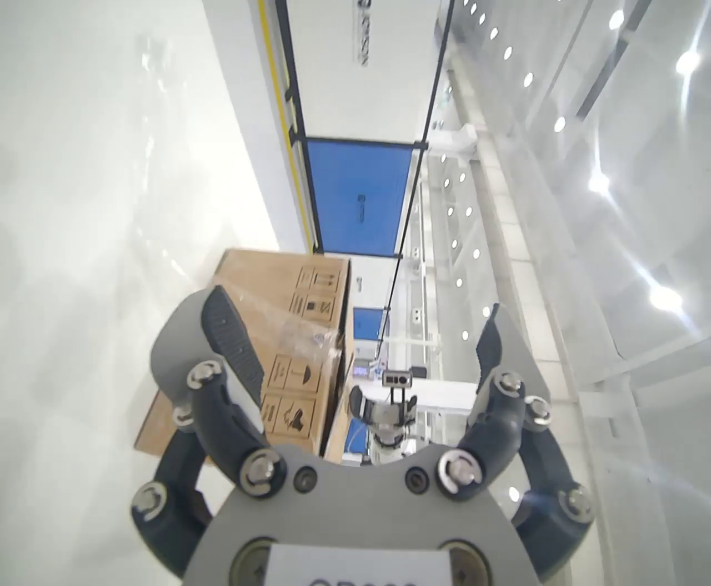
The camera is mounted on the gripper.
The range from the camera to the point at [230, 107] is 31.2 cm.
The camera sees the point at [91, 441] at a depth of 18.1 cm.
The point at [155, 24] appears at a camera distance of 19.0 cm.
